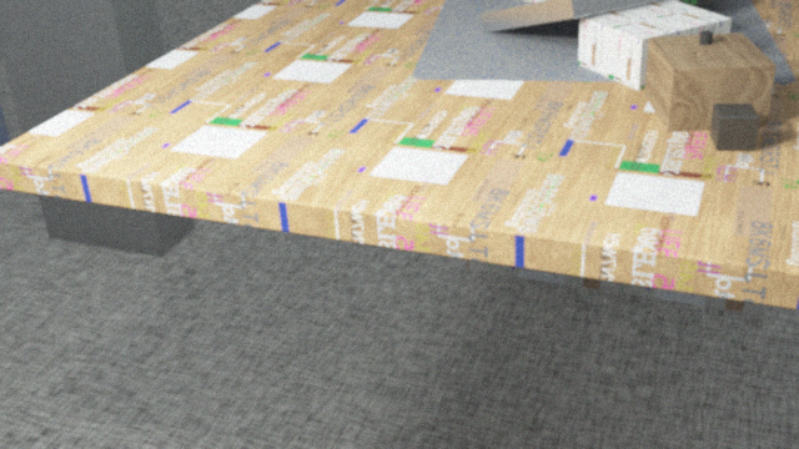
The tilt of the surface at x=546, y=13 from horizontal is 90 degrees.
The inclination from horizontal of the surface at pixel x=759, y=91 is 90 degrees.
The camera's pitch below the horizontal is 28 degrees.
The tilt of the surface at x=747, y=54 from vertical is 90 degrees.
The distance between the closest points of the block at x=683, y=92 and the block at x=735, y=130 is 13 millimeters.
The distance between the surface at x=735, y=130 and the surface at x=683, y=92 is 57 millimeters.
